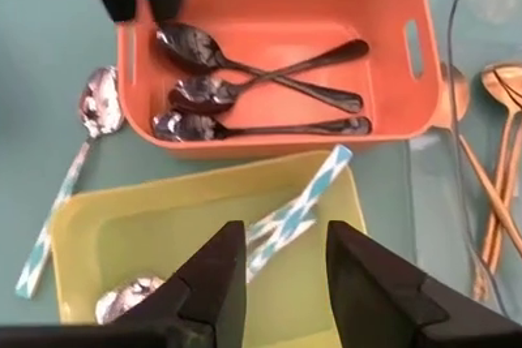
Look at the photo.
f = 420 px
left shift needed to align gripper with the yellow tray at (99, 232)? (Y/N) Y
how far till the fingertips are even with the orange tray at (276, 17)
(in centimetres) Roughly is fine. 28
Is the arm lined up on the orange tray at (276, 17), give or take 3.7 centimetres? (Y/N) N
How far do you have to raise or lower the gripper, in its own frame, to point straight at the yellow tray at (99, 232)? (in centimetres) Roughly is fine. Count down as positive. 9
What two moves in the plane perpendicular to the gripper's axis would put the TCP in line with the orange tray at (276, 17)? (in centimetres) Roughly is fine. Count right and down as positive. (1, -5)
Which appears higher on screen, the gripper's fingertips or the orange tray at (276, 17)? the orange tray at (276, 17)
